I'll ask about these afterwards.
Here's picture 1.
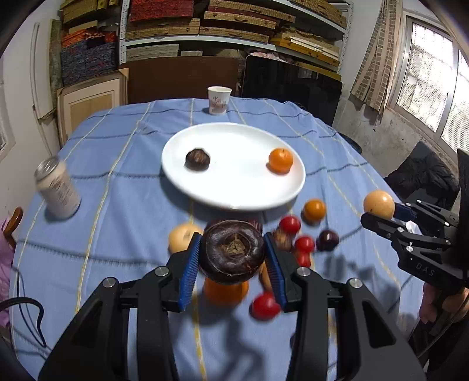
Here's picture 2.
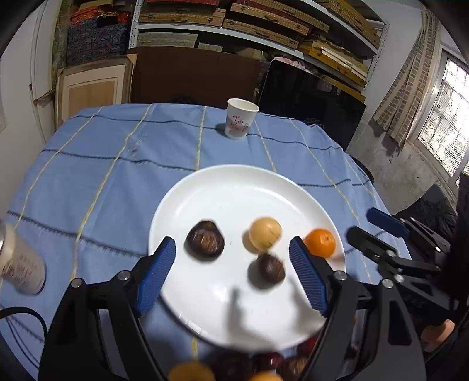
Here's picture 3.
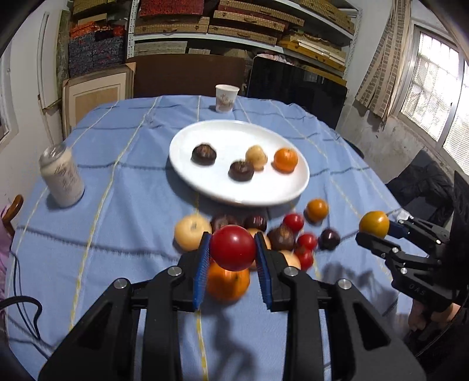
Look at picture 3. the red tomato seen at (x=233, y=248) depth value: 10.1 cm
